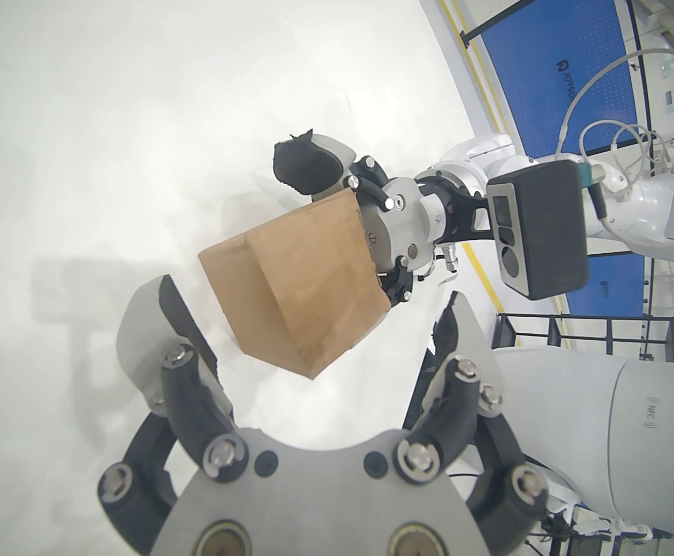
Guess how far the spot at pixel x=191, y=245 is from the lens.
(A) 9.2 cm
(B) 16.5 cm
B
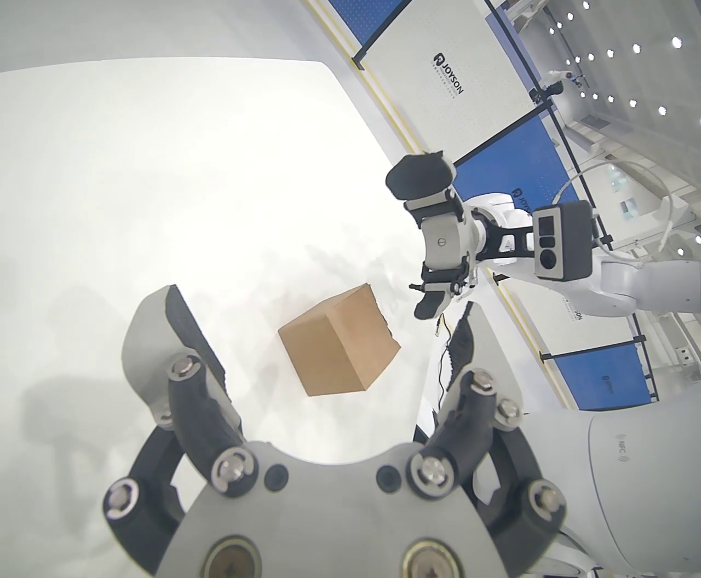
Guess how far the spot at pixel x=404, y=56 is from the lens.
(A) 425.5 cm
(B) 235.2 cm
B
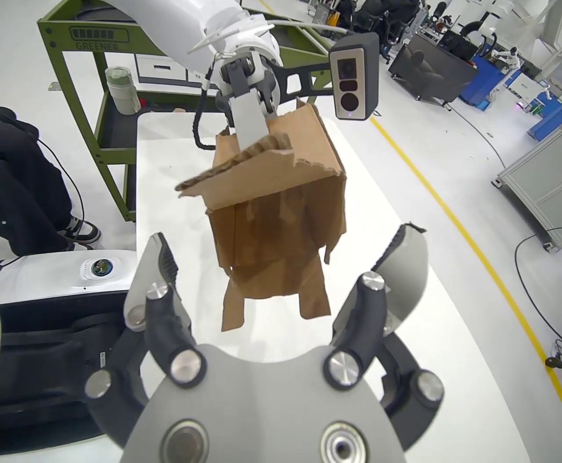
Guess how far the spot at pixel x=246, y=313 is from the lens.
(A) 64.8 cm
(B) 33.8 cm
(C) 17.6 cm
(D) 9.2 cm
B
